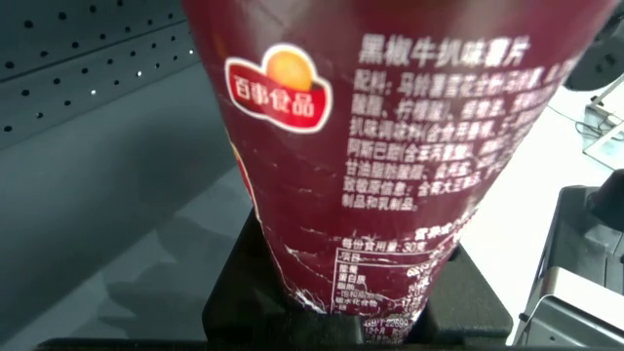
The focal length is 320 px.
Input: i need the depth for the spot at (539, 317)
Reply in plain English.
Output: The spot at (539, 317) is at a depth of 40.3 centimetres.
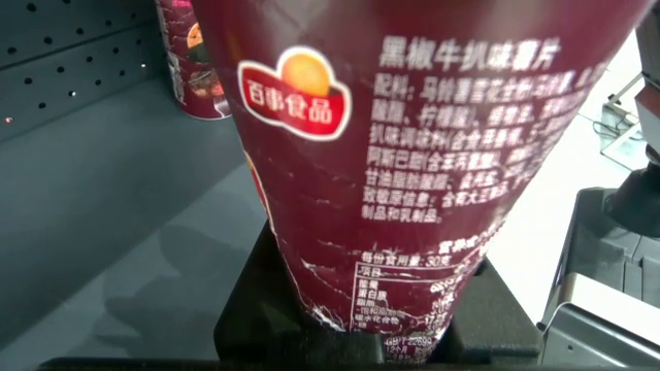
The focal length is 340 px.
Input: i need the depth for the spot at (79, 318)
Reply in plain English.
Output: The spot at (79, 318) is at a depth of 20.8 centimetres.
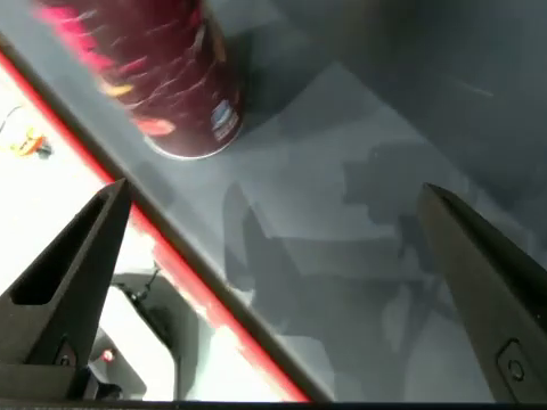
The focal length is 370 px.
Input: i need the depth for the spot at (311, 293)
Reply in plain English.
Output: The spot at (311, 293) is at a depth of 22.2 centimetres.
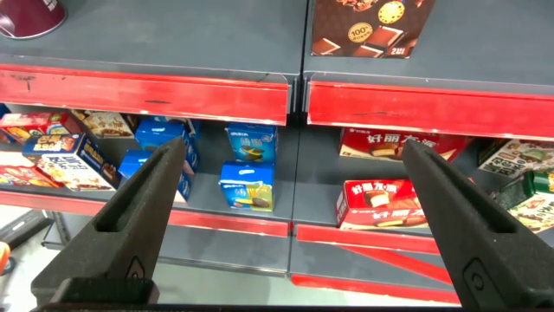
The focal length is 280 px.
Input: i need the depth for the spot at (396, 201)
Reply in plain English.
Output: The spot at (396, 201) is at a depth of 51.9 centimetres.
